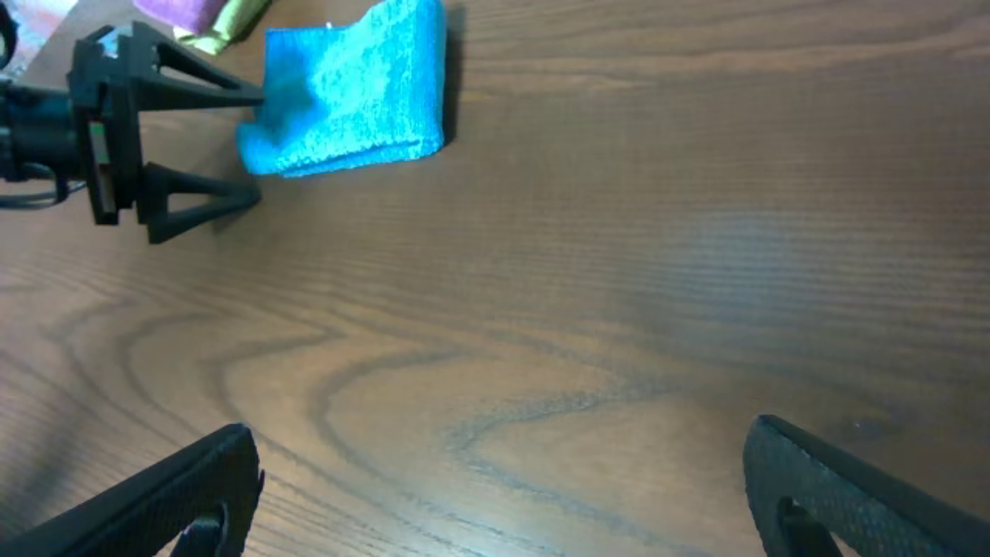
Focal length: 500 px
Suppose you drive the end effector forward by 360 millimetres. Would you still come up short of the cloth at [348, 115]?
No.
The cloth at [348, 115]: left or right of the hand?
Left.
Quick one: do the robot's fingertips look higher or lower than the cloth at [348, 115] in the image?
Lower.
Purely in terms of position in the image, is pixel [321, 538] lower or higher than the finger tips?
Lower.
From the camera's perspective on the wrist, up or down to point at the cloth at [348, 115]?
Up.
